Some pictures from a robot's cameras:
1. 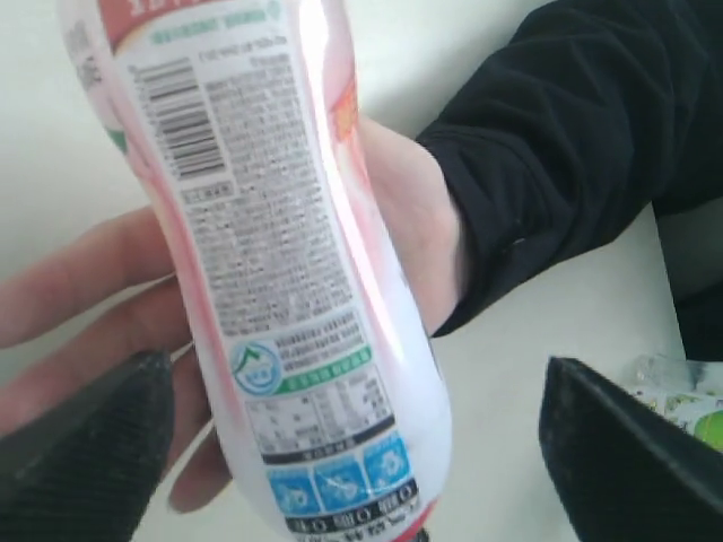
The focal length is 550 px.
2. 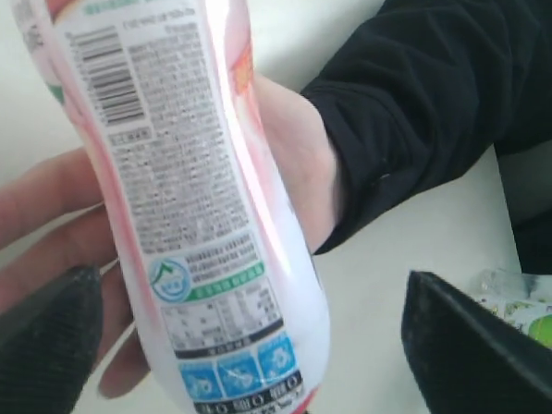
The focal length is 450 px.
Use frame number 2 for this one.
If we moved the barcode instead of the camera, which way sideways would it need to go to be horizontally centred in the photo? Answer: Right
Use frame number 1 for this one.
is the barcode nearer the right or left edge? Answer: Left
